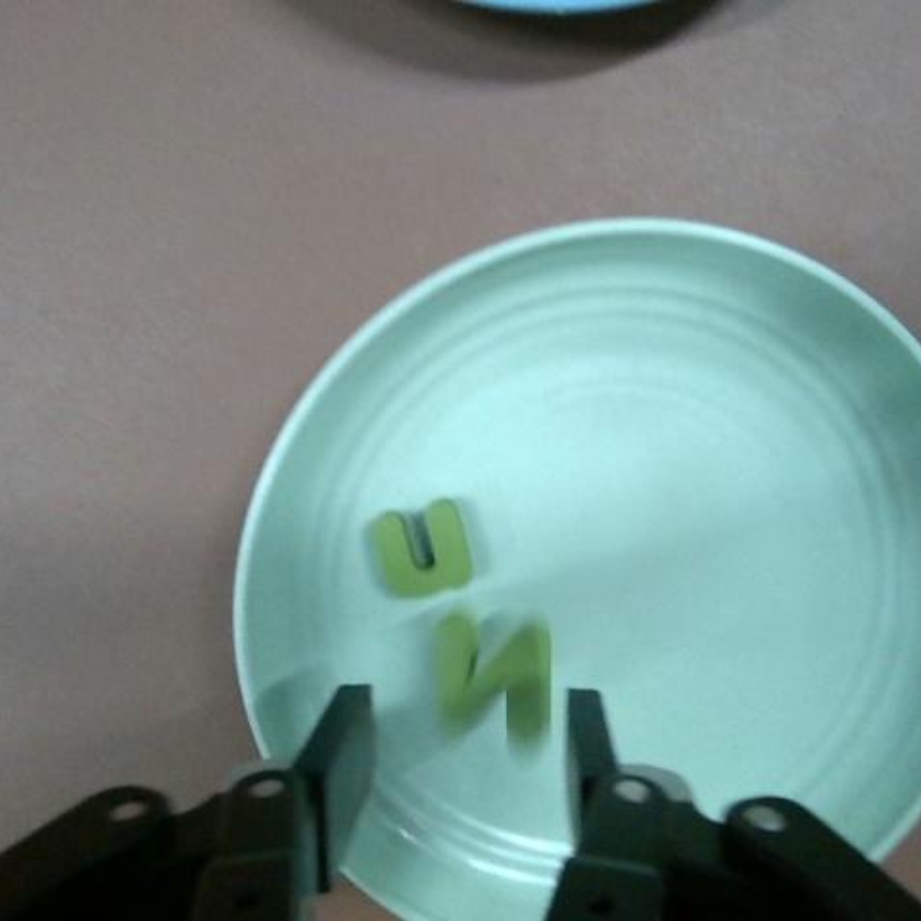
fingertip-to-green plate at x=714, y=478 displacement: right by 6.6 centimetres; up by 5.6 centimetres; forward by 4.7 centimetres
